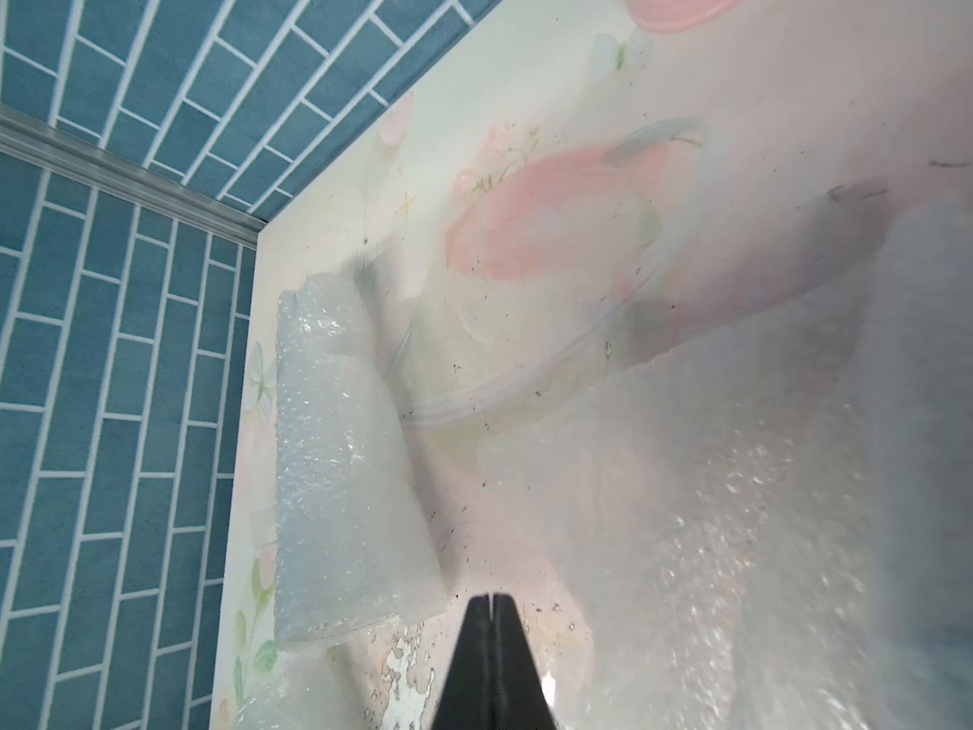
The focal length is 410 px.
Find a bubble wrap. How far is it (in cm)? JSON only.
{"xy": [357, 558], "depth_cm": 21.8}
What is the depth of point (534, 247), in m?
0.270
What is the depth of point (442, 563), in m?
0.274
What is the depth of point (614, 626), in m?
0.197
